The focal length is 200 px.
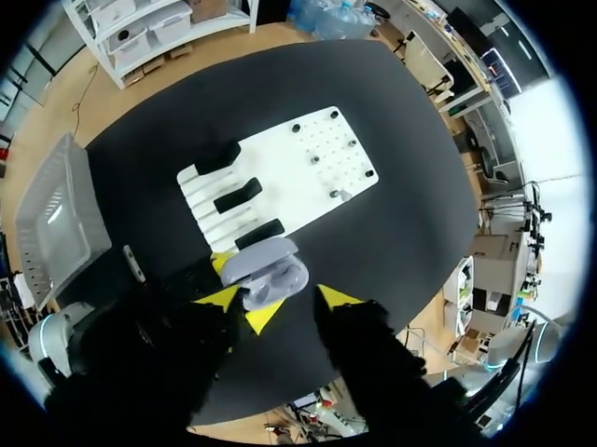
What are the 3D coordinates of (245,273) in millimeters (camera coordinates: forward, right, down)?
(102, -22, 30)

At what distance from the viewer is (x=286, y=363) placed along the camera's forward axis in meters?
0.281

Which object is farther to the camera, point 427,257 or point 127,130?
point 427,257

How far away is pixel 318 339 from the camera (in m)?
0.294

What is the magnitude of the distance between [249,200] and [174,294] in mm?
175

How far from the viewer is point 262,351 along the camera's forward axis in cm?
27.4

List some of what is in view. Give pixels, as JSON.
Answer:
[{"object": "open pale-lilac plastic earbud case", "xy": [266, 269]}]

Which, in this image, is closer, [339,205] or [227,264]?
[227,264]

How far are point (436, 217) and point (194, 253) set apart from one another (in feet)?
1.593

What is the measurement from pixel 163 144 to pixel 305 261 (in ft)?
0.965

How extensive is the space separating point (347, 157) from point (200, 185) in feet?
0.776

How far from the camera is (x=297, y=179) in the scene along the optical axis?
291 millimetres

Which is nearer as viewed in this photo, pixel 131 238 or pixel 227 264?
pixel 227 264

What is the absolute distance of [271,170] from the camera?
28.4 centimetres

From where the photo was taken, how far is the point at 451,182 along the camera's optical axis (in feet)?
1.234

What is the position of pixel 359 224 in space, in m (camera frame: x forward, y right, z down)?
(0.314, 0.122, 0.013)

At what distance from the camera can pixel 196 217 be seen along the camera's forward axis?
10.20 inches

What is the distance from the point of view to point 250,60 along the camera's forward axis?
0.291 m
